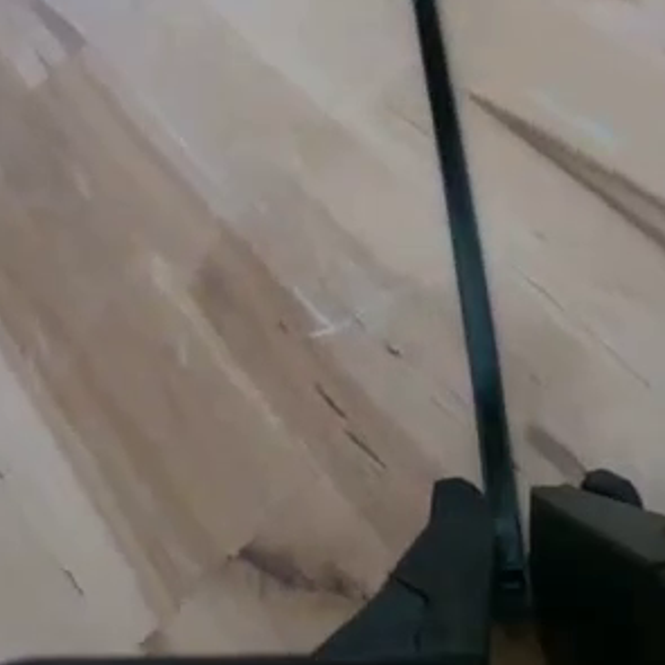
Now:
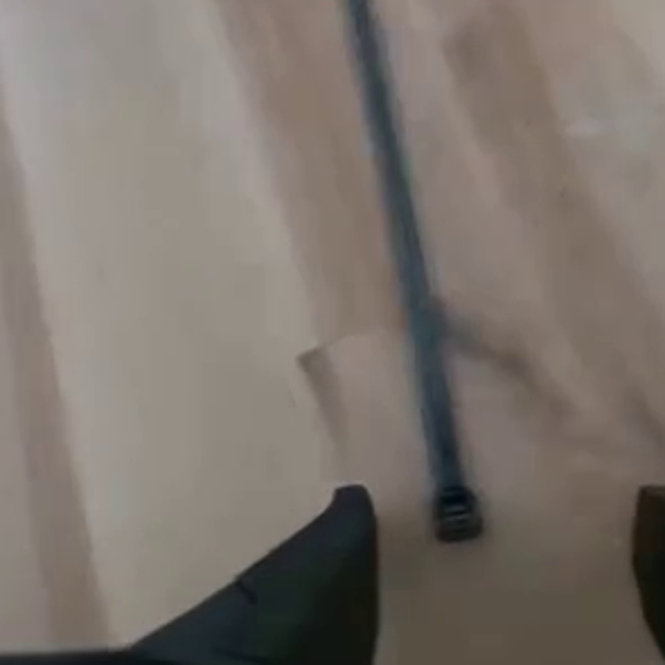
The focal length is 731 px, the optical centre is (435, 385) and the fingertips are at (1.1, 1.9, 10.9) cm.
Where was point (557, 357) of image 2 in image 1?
[372, 559]
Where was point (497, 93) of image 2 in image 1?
[249, 318]
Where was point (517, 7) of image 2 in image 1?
[241, 237]
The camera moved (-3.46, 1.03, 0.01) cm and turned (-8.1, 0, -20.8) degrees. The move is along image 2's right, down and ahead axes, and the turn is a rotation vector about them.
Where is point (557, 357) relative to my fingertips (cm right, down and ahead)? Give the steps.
Match in image 1: (372, 559)
Lens distortion: small
Corrected for the turn = (372, 559) rotated by (8.1, 0, 20.8) degrees = (335, 422)
Disparity in x = 335 - 557 = -222 px
Pixels from centre = 335 - 435 = -100 px
Depth = (focal length × move right - pixels from centre × move ahead) / disparity = (731 × (-3.46) - (-100) × 0.01) / (-222) = (-2529.26 - (-1)) / (-222) = -2528.26 / (-222) = 11.4 cm
Right of the camera = (x - centre x) × depth / focal length = (557 - 435) × 11.4 / 731 = 1.9 cm
Down from the camera = (y - centre y) × depth / focal length = (357 - 385) × 11.4 / 731 = -0.4 cm
Offset = (right, down, depth) - fingertips = (1.9, -0.4, 11.4) - (1.1, 1.9, 10.9) = (0.8, -2.3, 0.5) cm
If I closed now, would that point be between the fingertips? no
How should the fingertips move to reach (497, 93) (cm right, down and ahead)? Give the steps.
Match in image 1: (249, 318)
Lens distortion: small
Corrected for the turn = (249, 318) rotated by (8.1, 0, 20.8) degrees = (299, 150)
Disparity in x = 299 - 497 = -198 px
Pixels from centre = 299 - 435 = -136 px
Depth = (focal length × move right - pixels from centre × move ahead) / disparity = (731 × (-3.46) - (-136) × 0.01) / (-198) = (-2529.26 - (-1.36)) / (-198) = -2527.9 / (-198) = 12.8 cm
Right of the camera = (x - centre x) × depth / focal length = (497 - 435) × 12.8 / 731 = 1.1 cm
Down from the camera = (y - centre y) × depth / focal length = (93 - 385) × 12.8 / 731 = -5.1 cm
Offset = (right, down, depth) - fingertips = (1.1, -5.1, 12.8) - (1.1, 1.9, 10.9) = (0.0, -7.0, 1.9) cm
If I closed now, would that point be between the fingertips? no
